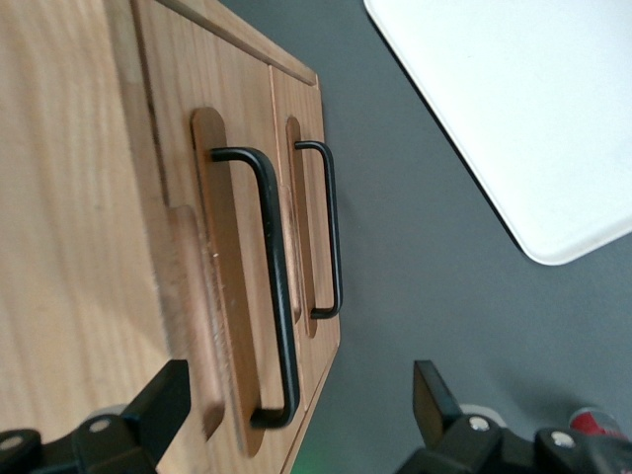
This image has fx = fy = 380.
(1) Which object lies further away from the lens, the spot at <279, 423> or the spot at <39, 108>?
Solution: the spot at <279, 423>
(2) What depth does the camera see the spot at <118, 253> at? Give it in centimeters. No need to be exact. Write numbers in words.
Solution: fifteen centimetres
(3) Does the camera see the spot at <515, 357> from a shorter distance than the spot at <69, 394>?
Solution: no
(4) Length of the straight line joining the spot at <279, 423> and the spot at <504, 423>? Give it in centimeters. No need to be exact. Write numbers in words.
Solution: forty centimetres
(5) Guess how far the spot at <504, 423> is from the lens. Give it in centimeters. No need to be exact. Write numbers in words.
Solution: forty-nine centimetres
